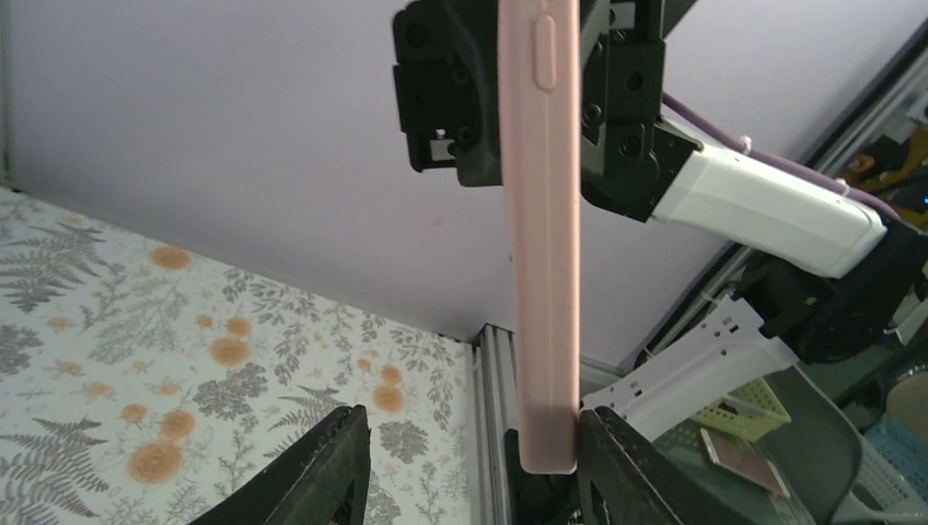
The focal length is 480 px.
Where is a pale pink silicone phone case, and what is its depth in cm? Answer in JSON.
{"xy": [540, 24], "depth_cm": 7.5}
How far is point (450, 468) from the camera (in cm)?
55.7
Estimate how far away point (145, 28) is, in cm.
55.2
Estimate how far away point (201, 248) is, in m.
0.660
